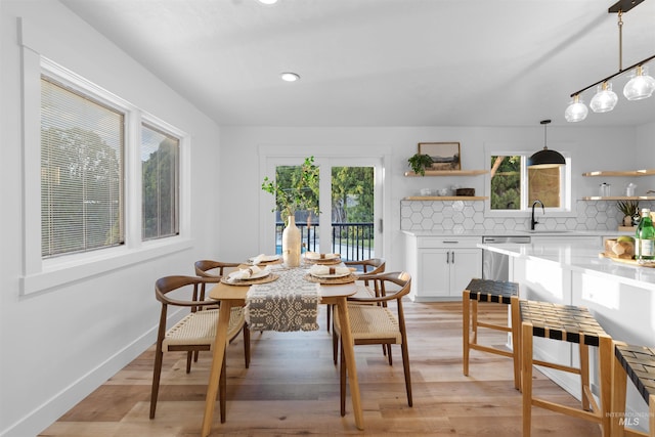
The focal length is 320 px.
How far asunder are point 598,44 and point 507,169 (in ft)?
8.04

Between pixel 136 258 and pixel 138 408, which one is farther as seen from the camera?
pixel 136 258

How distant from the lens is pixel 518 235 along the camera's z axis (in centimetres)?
392

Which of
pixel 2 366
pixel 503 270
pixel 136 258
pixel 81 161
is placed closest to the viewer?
pixel 2 366

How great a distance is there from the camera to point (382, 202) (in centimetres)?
446

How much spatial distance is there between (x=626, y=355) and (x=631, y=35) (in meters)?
2.14

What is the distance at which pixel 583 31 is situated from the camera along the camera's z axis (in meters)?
2.01

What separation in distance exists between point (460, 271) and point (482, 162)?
63.8 inches

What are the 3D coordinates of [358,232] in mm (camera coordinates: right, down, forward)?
(445, 204, 4500)

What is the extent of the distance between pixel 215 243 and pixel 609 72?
4.43m

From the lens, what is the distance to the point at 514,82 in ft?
9.30

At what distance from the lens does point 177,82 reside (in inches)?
111

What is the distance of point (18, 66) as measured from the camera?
4.96 feet

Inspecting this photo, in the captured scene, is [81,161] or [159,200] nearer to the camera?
[81,161]

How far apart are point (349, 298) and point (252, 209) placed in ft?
9.76

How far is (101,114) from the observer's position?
7.31 feet

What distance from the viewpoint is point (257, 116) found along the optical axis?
387 cm

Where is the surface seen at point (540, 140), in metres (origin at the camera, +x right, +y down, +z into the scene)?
(2.97, -1.08, 4.39)

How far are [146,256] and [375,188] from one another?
298 centimetres

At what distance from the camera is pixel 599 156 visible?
4.43 metres

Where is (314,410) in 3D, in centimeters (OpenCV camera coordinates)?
(-7, 109, 179)

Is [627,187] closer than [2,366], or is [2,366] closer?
[2,366]

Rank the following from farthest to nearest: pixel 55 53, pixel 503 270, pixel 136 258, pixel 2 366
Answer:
1. pixel 503 270
2. pixel 136 258
3. pixel 55 53
4. pixel 2 366
